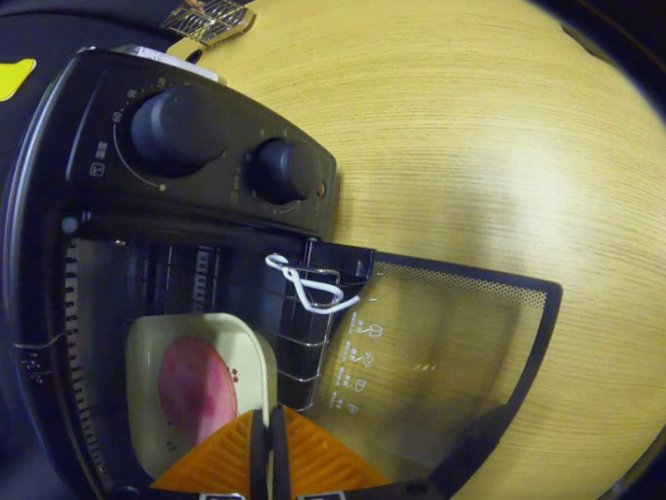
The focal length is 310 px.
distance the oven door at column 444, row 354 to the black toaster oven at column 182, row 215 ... 17.9 cm
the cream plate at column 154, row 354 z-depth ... 18.1 cm
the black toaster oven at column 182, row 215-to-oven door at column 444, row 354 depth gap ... 8.0 cm
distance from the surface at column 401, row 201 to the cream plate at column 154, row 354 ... 21.7 cm
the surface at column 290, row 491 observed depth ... 6.4 cm
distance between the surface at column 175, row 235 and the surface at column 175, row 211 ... 1.2 cm
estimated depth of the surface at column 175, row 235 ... 10.5 cm
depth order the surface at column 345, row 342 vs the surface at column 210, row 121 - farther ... The surface at column 345, row 342
